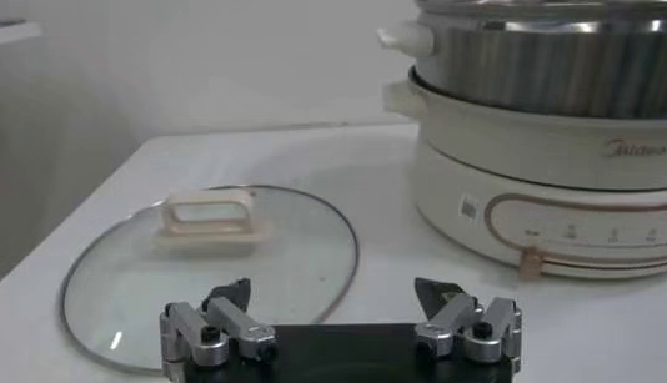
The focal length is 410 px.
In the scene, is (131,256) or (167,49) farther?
(167,49)

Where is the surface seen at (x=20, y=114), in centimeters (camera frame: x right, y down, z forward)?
(-57.3, -14.2, 71.4)

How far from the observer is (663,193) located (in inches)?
11.97

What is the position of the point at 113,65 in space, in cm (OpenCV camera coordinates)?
(-38.0, -21.7, 68.2)

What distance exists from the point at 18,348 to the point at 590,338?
43.6cm

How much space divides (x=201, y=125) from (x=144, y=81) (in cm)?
12.1

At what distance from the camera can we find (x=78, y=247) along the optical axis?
429mm

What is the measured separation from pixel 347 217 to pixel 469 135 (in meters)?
0.17

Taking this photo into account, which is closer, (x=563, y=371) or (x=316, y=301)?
(x=563, y=371)

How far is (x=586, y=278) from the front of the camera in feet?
1.19

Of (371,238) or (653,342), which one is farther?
(371,238)

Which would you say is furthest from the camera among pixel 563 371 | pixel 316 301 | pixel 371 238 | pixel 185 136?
pixel 185 136

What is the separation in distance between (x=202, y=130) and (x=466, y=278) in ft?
1.80

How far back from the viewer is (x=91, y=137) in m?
0.74

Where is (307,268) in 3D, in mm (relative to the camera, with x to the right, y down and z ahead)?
(-25, 72, 385)

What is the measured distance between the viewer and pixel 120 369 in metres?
0.29

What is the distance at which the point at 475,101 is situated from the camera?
32.8 centimetres

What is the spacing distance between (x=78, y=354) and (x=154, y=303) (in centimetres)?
6.7

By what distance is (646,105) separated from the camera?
0.27 m

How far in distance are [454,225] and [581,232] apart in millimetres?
104

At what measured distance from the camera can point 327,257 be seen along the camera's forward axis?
0.40 meters

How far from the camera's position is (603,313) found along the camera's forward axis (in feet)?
1.08

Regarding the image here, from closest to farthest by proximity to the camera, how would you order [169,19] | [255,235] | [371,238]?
[255,235] < [371,238] < [169,19]
